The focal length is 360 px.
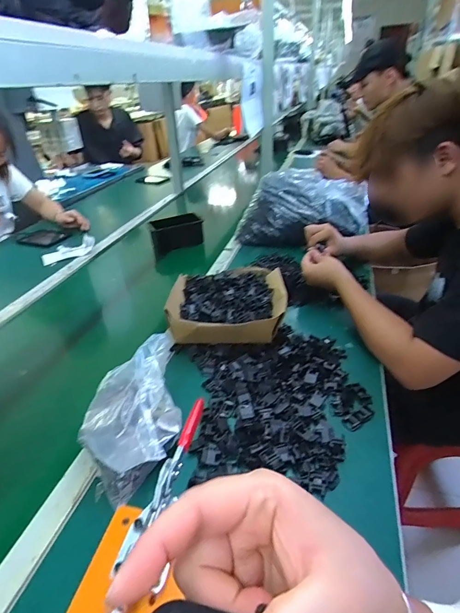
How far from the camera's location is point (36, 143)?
6.600 ft

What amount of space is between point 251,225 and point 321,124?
1.698 metres

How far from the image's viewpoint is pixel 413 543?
107.6 centimetres

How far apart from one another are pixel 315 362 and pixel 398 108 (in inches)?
19.01

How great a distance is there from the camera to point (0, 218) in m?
1.180

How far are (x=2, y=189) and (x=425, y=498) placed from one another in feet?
6.185

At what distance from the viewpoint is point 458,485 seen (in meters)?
1.160

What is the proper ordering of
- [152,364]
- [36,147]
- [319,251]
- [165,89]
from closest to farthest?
[152,364], [319,251], [165,89], [36,147]

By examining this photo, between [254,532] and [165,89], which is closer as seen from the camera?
[254,532]

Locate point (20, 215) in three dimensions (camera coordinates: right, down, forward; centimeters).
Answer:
(-85.6, -37.2, 146.8)

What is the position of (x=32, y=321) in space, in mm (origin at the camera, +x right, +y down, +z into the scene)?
(-689, 52, 1252)

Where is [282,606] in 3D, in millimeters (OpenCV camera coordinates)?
(19, 112, 134)

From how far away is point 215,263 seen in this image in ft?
3.397

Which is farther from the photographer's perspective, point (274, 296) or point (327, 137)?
point (327, 137)

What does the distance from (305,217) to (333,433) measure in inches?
26.95

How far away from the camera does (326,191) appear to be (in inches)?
41.69

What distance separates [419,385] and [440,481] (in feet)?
2.551

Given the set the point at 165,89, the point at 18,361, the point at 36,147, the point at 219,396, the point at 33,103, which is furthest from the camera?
the point at 36,147

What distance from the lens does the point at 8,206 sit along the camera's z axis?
55.04 inches

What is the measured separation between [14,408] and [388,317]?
0.699 m

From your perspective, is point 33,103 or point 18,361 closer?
point 18,361

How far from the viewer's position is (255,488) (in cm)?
16.6

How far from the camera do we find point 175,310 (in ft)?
2.400
